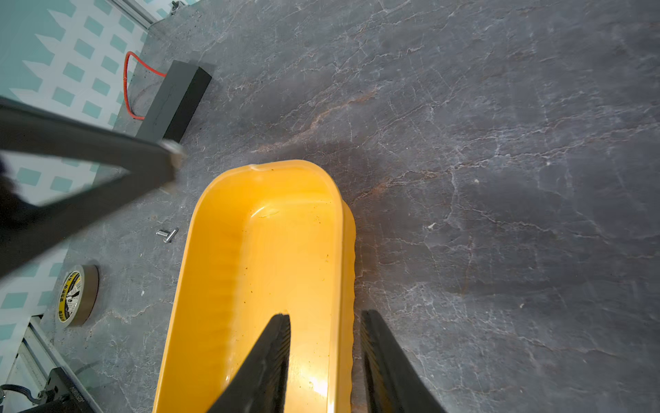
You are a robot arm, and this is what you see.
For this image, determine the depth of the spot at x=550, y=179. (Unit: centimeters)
16.8 cm

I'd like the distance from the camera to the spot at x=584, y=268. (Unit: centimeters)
14.9 cm

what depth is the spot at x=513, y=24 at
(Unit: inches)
8.1 in

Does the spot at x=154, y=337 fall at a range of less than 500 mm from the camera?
Yep

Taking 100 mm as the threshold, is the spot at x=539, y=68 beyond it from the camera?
Yep

